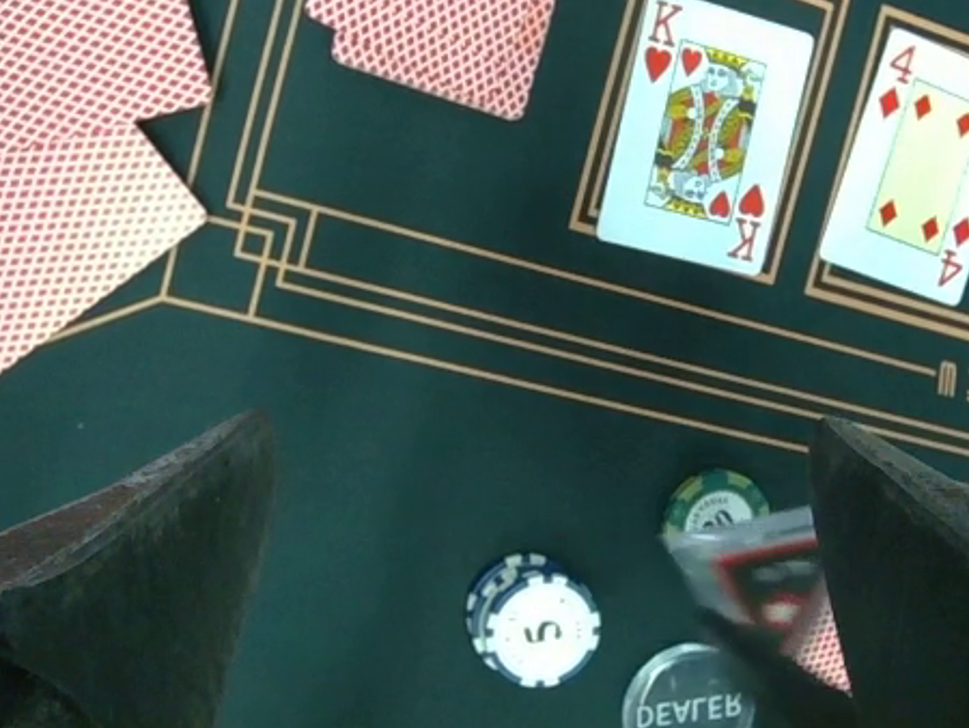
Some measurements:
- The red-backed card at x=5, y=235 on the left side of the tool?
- yes
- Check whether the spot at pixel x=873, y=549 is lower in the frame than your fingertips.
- Yes.
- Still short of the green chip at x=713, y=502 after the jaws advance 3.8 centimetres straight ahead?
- yes
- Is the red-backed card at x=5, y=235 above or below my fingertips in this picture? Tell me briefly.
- In the picture, the red-backed card at x=5, y=235 is above the fingertips.
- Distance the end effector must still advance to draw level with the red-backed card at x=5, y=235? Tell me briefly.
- 11.6 centimetres.
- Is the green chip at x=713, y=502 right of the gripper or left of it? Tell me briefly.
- Right, as far as I can tell.
